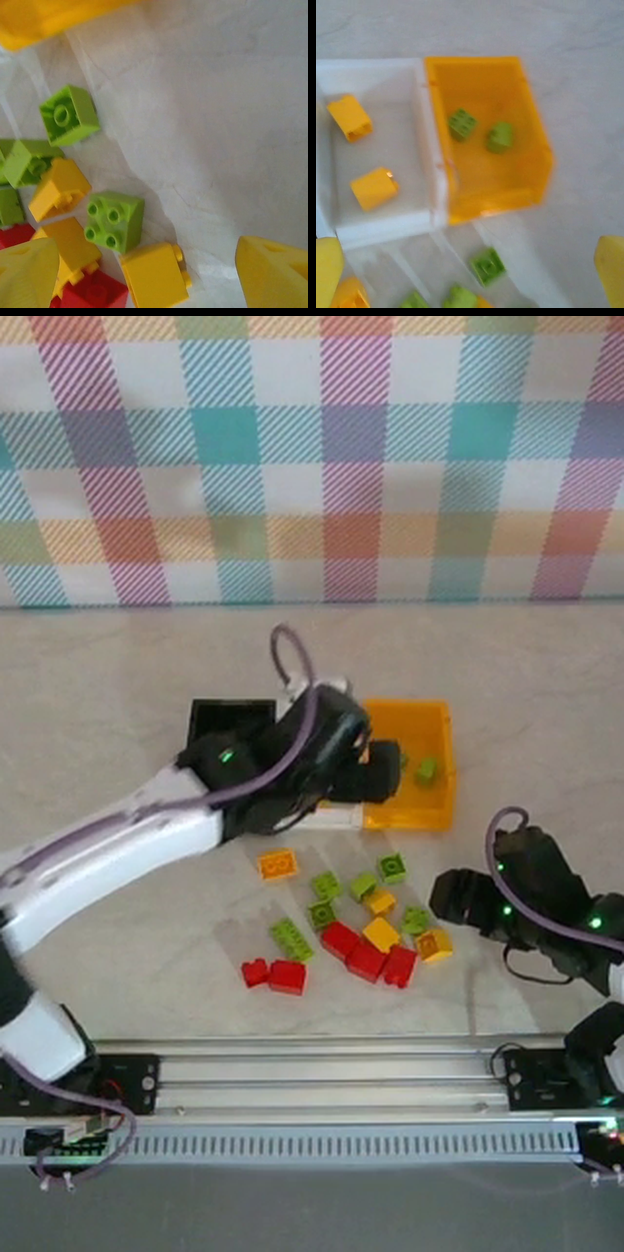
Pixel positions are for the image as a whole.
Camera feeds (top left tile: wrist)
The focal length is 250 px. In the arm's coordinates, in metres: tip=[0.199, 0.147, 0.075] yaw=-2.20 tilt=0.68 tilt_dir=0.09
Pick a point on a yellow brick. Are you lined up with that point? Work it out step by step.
Yellow brick: pixel (155, 276)
Going straight down, the gripper lands at: (196, 216)
Offset right in the picture ≈ -0.018 m
Offset up in the picture ≈ -0.030 m
Picture right, in the arm's axes = (cos(yaw), sin(yaw)) = (cos(-2.20), sin(-2.20)) = (-0.589, -0.808)
Picture up, in the arm's axes = (-sin(yaw), cos(yaw)) = (0.808, -0.589)
Move = offset right · picture right + offset up · picture up = -0.018 · (-0.589, -0.808) + (-0.030) · (0.808, -0.589) = (-0.014, 0.032) m
New position = tip + move = (0.199, 0.147) + (-0.014, 0.032) = (0.185, 0.179) m
Length of the move = √((-0.014)² + 0.032²) = 0.035 m
Lined up (within 0.02 m)? 0.035 ≥ 0.02, so no
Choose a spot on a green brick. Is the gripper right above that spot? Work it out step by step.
Green brick: pixel (113, 220)
Going straight down, the gripper lands at: (196, 216)
Offset right in the picture ≈ -0.044 m
Offset up in the picture ≈ -0.002 m
Picture right, in the arm's axes = (cos(yaw), sin(yaw)) = (cos(-2.20), sin(-2.20)) = (-0.589, -0.808)
Picture up, in the arm's axes = (-sin(yaw), cos(yaw)) = (0.808, -0.589)
Move = offset right · picture right + offset up · picture up = -0.044 · (-0.589, -0.808) + (-0.002) · (0.808, -0.589) = (0.024, 0.037) m
New position = tip + move = (0.199, 0.147) + (0.024, 0.037) = (0.223, 0.184) m
Length of the move = √(0.024² + 0.037²) = 0.044 m
Lined up (within 0.02 m)? 0.044 ≥ 0.02, so no
